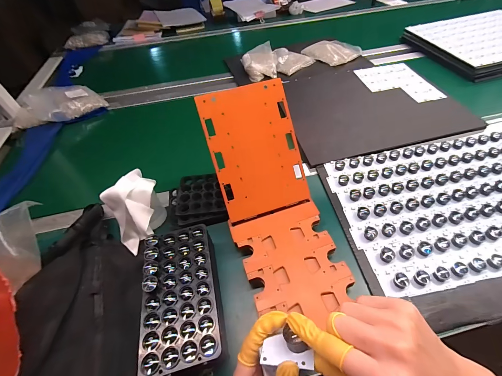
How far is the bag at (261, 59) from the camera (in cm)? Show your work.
Edges: (260, 44), (274, 78)
Actual span: about 13.2 cm
Span in the image = sqrt((274 - 260)^2 + (78 - 44)^2) = 37 px
Focal length: about 250 px
Depth = focal length * actual span / span in the image = 250 * 13.2 / 37 = 89.2 cm
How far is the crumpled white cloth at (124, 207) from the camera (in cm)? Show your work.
Edges: (134, 169), (134, 255)
Actual span: about 16.0 cm
Span in the image = 255 - 169 = 86 px
Depth = focal length * actual span / span in the image = 250 * 16.0 / 86 = 46.5 cm
